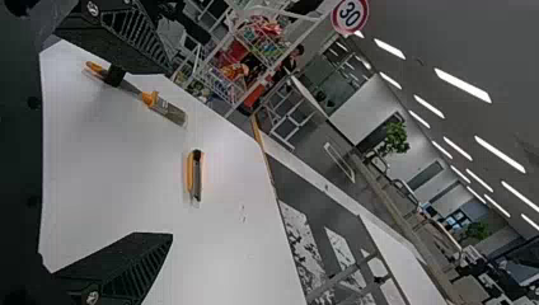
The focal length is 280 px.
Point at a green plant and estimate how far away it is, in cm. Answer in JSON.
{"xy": [395, 144], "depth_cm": 714.5}
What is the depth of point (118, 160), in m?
0.444
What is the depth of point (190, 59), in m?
1.916
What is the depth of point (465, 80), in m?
4.380
